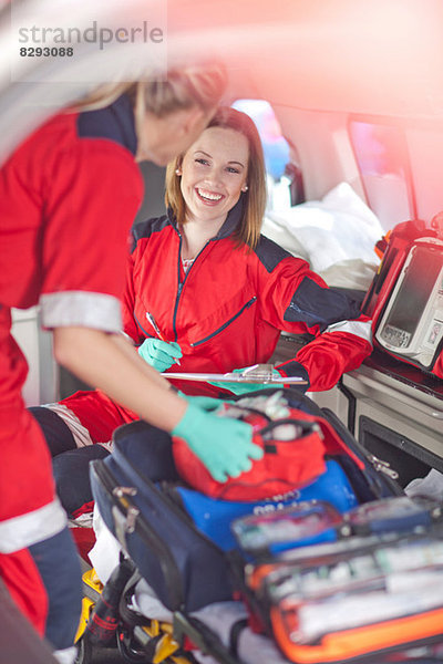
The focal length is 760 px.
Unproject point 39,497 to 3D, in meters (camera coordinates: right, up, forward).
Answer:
(-0.33, -0.30, 1.37)

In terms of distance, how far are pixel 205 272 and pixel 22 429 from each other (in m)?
1.18

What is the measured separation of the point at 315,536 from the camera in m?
1.36

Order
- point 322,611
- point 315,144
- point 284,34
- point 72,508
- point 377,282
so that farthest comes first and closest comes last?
point 315,144 → point 377,282 → point 72,508 → point 284,34 → point 322,611

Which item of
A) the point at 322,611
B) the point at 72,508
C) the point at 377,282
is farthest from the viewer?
the point at 377,282

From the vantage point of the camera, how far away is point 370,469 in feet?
5.58

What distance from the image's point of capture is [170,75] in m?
1.33

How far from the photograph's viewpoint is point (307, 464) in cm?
150

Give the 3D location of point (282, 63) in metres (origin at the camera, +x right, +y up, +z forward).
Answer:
(0.18, 0.80, 2.29)

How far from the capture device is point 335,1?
1.70m

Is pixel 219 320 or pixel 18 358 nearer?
pixel 18 358

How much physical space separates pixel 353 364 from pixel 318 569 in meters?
1.29

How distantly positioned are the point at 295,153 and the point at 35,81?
2540 millimetres

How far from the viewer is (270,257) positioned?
8.02 feet

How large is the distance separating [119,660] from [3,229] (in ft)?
4.25

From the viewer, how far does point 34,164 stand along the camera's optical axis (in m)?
1.22

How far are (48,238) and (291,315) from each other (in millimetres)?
1314

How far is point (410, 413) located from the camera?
2402 millimetres

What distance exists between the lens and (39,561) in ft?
4.58

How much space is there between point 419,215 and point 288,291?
1122 mm

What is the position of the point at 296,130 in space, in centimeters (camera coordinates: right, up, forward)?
(35, 94, 357)

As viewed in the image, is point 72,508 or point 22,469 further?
point 72,508

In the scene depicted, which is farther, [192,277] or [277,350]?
[277,350]
